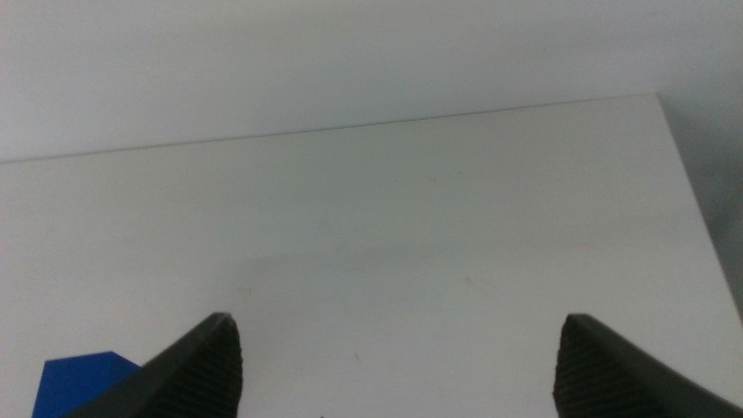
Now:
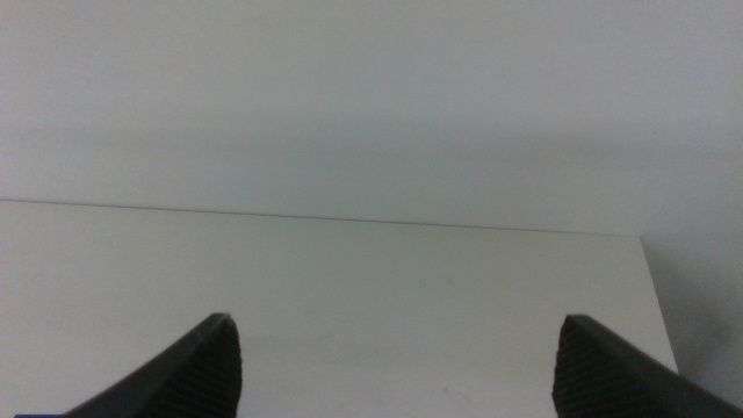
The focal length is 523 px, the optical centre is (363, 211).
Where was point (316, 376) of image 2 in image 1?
[336, 286]
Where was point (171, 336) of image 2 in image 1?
[187, 269]
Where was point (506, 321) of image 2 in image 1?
[523, 203]
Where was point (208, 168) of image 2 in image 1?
[191, 95]
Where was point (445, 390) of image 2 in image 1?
[467, 280]
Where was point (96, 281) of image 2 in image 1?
[105, 228]
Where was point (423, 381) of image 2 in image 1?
[444, 275]
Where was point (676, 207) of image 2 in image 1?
[694, 54]
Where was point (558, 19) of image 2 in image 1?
out of view
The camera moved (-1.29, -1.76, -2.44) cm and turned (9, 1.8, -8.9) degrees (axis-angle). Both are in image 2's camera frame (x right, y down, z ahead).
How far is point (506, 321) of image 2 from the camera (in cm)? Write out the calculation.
Match in image 1: (523, 203)
Lens distortion: small
Corrected for the turn = (523, 203) rotated by (-9, -1.8, 8.9) degrees = (500, 309)
Disparity in y = 309 − 321 = -12 px
Pixels from centre = 309 − 211 = 98 px
Depth = (focal length × move down − pixels from centre × move ahead) ÷ disparity = (523 × (-1.76) − 98 × (-2.44)) ÷ (-12) = (-920.48 − (-239.12)) ÷ (-12) = -681.36 ÷ (-12) = 56.8 cm
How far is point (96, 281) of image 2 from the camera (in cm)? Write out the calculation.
Match in image 1: (105, 228)
Lens distortion: small
Corrected for the turn = (105, 228) rotated by (-9, -1.8, 8.9) degrees = (75, 269)
Disparity in x = 75 − 96 = -21 px
Pixels from centre = 75 − 363 = -288 px
Depth = (focal length × move right − pixels from centre × move ahead) ÷ disparity = (523 × (-1.29) − (-288) × (-2.44)) ÷ (-21) = (-674.67 − 702.72) ÷ (-21) = -1377.39 ÷ (-21) = 65.6 cm
